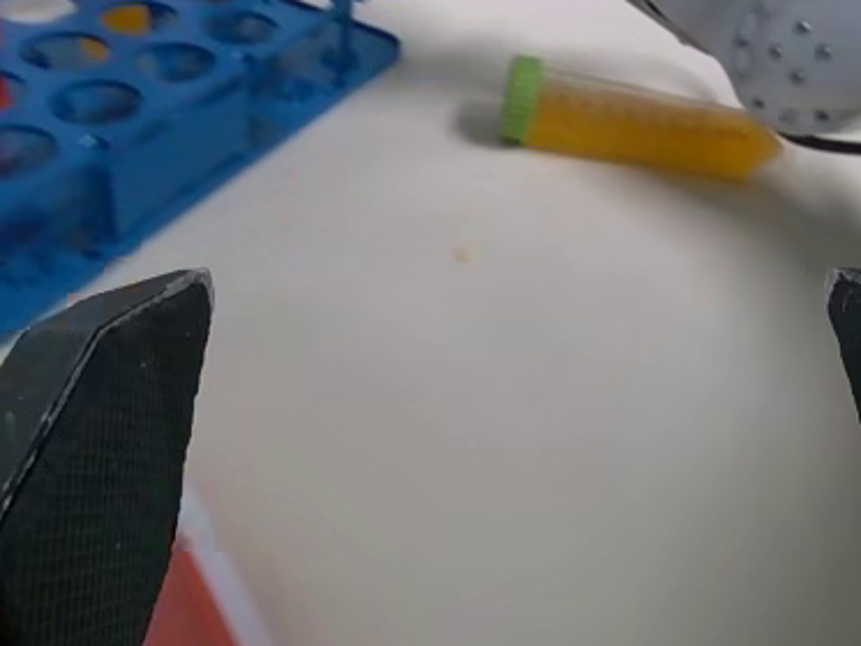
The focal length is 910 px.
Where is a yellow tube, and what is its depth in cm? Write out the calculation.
Location: (566, 114)
Edge pixels: (508, 97), (766, 161)
Apparent size = √((766 - 508)² + (161 - 97)²) = 266 px
Real size ≈ 10.9 cm
Depth = focal length × real size / apparent size = 910 × 10.9 / 266 = 37.3 cm
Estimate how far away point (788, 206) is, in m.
0.356
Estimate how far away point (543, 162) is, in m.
0.362
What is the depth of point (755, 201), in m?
0.356
